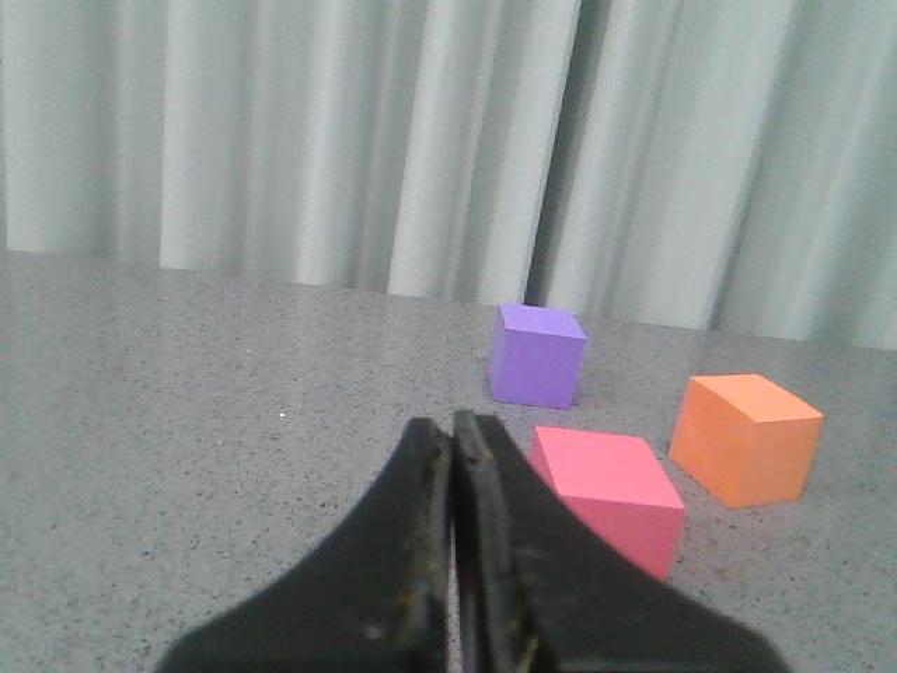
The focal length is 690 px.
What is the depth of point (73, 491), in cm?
35.4
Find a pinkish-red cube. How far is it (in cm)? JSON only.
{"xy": [610, 494], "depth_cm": 31.3}
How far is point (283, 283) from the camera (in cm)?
70.3
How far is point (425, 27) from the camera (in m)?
0.657
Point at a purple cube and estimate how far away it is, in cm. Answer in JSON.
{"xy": [536, 355], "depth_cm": 50.9}
